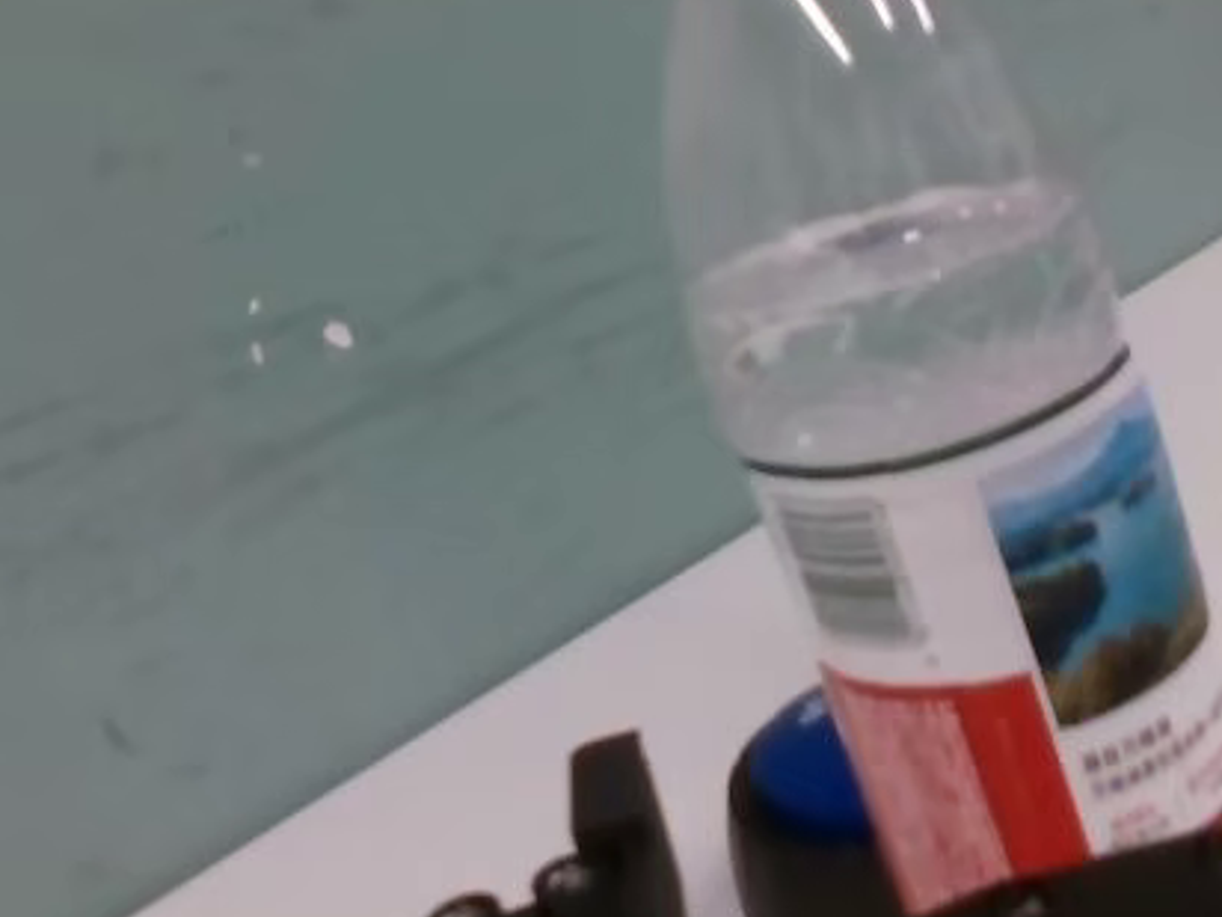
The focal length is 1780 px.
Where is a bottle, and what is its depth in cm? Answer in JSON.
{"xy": [926, 390], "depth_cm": 25.5}
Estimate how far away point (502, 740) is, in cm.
52.4
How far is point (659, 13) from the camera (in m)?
0.59
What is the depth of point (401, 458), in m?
0.55
